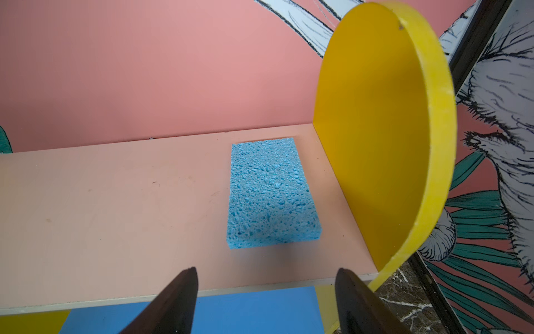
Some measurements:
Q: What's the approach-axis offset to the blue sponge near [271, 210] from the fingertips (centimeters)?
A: 6.8
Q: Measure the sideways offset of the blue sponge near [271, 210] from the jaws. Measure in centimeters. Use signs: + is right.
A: 0.8
